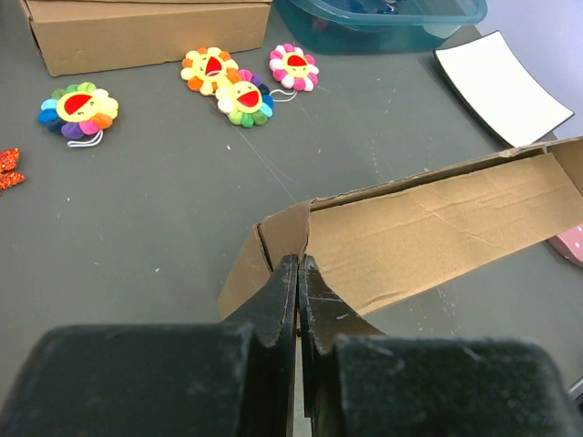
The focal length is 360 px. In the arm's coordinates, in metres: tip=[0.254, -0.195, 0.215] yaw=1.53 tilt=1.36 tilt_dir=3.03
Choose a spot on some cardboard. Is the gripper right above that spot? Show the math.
Cardboard: pixel (387, 241)
Where the gripper would land: (230, 338)
Error right in the image ≈ 0.060 m
Error up in the image ≈ 0.028 m
Image right, in the arm's axes = (cos(yaw), sin(yaw)) = (cos(1.53), sin(1.53)) = (0.041, 0.999)
Image up, in the arm's axes = (-sin(yaw), cos(yaw)) = (-0.999, 0.041)
Move = error right · image right + error up · image up = 0.060 · (0.041, 0.999) + 0.028 · (-0.999, 0.041) = (-0.026, 0.061) m
Target = tip + move = (0.254, -0.195) + (-0.026, 0.061) = (0.228, -0.134) m
Distance to move = √((-0.026)² + 0.061²) = 0.066 m
Lined up (within 0.02 m)? 0.066 ≥ 0.02, so no
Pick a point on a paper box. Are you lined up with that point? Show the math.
Paper box: pixel (82, 36)
Where the gripper would land: (230, 338)
Error right in the image ≈ -0.182 m
Error up in the image ≈ 0.274 m
Image right, in the arm's axes = (cos(yaw), sin(yaw)) = (cos(1.53), sin(1.53)) = (0.041, 0.999)
Image up, in the arm's axes = (-sin(yaw), cos(yaw)) = (-0.999, 0.041)
Move = error right · image right + error up · image up = -0.182 · (0.041, 0.999) + 0.274 · (-0.999, 0.041) = (-0.281, -0.171) m
Target = tip + move = (0.254, -0.195) + (-0.281, -0.171) = (-0.027, -0.366) m
Distance to move = √((-0.281)² + (-0.171)²) = 0.329 m
Lined up (within 0.02 m)? 0.329 ≥ 0.02, so no
